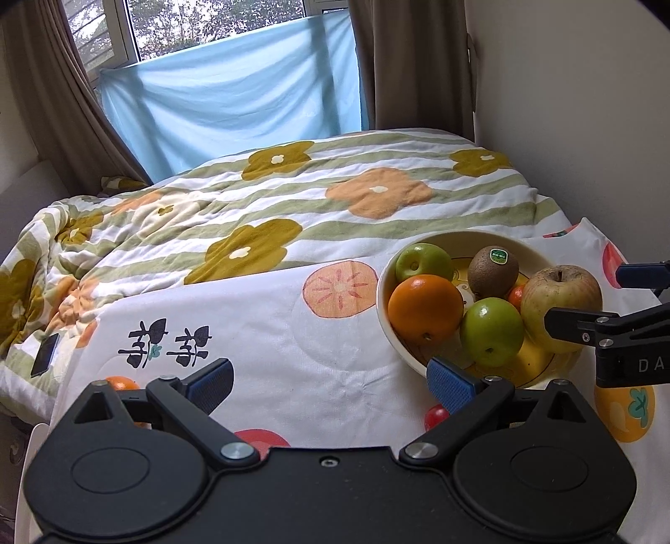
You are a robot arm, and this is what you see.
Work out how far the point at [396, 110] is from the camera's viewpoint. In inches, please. About 48.6 in from the camera.
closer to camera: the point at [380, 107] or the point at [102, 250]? The point at [102, 250] is closer to the camera.
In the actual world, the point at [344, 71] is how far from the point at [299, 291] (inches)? 54.4 in
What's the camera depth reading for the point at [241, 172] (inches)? Looks like 42.5 in.
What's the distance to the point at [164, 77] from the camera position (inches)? The camera is 42.9 in from the point at [164, 77].
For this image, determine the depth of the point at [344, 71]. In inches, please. The point at [344, 71] sits about 48.3 in away.
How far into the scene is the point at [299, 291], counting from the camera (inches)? 13.2 in or so.
